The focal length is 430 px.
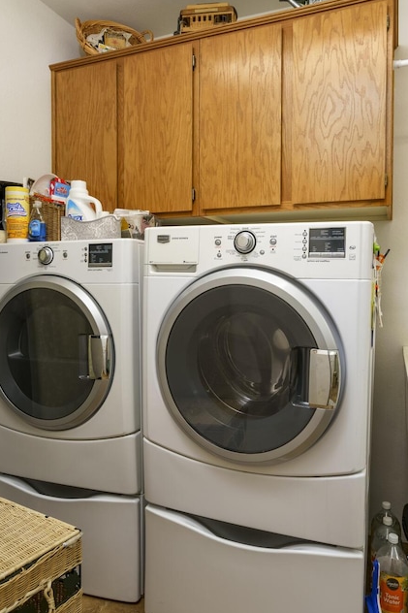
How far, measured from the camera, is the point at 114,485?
162 centimetres

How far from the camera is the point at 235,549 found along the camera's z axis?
53.8 inches

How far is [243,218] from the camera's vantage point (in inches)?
86.2

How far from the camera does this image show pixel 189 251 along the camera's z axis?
54.3 inches

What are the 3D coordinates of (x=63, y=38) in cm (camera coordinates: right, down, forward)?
(-75, -145, 234)

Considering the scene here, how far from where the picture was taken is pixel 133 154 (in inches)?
82.0

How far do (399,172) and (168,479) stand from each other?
5.40ft

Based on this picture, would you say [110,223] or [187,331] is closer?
[187,331]

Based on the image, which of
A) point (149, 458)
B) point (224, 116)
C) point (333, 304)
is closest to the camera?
point (333, 304)

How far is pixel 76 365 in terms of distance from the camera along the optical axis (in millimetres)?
1655

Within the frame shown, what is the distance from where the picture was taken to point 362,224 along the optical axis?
115 centimetres

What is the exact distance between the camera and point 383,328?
1.99 meters

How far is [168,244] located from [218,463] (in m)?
0.71

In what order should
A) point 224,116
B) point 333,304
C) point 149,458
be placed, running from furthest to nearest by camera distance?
point 224,116 → point 149,458 → point 333,304

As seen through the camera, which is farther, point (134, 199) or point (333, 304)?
point (134, 199)

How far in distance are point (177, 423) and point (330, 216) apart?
1151 mm

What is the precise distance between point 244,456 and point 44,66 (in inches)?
84.6

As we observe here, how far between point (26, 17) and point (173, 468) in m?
2.19

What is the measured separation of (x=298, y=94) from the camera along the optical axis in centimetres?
170

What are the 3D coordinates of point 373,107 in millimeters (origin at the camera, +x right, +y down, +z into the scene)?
(646, -759, 1579)

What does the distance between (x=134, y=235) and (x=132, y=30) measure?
3.78 feet

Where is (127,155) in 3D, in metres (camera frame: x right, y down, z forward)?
(-0.37, -0.73, 2.10)

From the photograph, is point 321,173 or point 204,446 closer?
point 204,446
